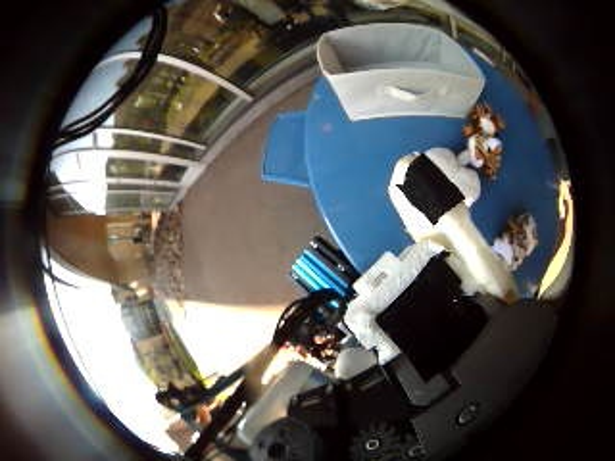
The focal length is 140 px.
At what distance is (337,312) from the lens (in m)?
0.407

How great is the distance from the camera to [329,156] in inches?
14.42

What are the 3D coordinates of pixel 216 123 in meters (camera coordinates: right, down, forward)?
(-1.233, -1.399, 1.515)

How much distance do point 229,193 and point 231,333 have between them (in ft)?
7.633

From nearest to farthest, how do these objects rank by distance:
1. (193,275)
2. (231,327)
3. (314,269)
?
(314,269) < (231,327) < (193,275)

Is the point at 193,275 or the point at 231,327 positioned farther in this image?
the point at 193,275

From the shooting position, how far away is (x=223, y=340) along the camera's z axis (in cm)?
217.5

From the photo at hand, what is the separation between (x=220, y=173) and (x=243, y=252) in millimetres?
1246

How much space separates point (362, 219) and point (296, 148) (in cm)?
67.2

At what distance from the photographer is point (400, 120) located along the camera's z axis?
10.44 inches

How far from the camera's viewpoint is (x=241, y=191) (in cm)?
166.3

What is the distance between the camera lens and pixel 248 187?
5.230 ft

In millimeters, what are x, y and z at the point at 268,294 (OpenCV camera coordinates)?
(-433, 765, 1516)

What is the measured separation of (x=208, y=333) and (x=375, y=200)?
4.083 meters

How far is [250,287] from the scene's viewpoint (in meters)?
1.648

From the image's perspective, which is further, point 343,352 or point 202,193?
point 202,193

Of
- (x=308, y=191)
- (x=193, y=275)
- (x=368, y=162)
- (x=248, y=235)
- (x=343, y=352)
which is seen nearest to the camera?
(x=343, y=352)

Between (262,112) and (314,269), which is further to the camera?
(262,112)

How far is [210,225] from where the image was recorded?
2083mm

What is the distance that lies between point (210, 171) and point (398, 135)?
265.2cm

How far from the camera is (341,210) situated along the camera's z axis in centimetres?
36.2

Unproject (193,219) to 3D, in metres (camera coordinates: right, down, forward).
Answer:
(-2.277, -0.133, 2.466)

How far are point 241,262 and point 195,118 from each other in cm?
197.2
